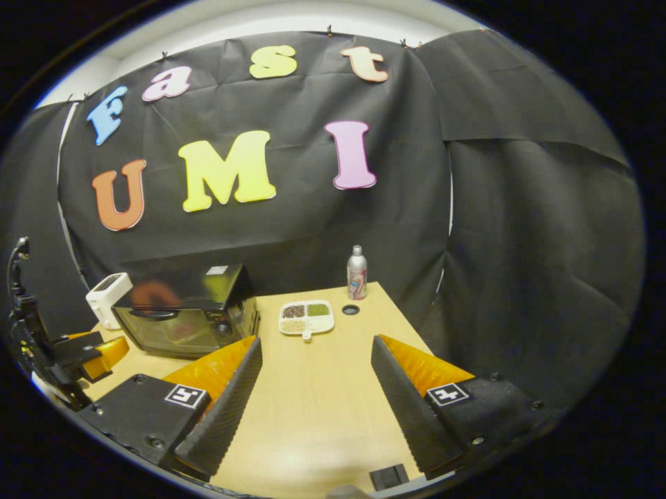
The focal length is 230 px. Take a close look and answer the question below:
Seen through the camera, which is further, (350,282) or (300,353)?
(350,282)

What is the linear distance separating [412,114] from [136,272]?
1399mm

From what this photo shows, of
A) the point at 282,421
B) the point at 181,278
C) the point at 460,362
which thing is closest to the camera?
the point at 282,421

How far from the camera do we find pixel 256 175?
712 mm

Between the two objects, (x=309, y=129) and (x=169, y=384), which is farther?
(x=309, y=129)

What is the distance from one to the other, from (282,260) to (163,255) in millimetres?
490

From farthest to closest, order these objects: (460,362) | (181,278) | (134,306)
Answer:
(460,362) → (181,278) → (134,306)

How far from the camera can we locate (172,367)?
38.3 cm

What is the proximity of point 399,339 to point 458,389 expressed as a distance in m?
0.49

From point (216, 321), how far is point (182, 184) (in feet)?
2.02

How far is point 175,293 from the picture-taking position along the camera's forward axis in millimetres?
409

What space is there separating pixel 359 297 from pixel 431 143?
30.60 inches

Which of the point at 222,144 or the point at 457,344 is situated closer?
the point at 222,144

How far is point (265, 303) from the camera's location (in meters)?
0.70

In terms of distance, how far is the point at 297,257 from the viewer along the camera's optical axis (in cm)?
81.7

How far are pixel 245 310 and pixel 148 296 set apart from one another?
25.7 cm

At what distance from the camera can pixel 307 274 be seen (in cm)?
84.3

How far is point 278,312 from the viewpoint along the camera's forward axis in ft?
2.10

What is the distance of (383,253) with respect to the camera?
2.899 ft

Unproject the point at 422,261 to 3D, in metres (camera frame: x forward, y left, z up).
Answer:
(0.938, -0.404, -0.059)

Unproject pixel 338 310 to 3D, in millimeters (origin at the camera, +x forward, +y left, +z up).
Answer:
(647, -18, -207)

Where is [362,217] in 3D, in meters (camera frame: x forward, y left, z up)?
(0.827, -0.112, 0.135)

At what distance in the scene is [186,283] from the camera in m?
0.46
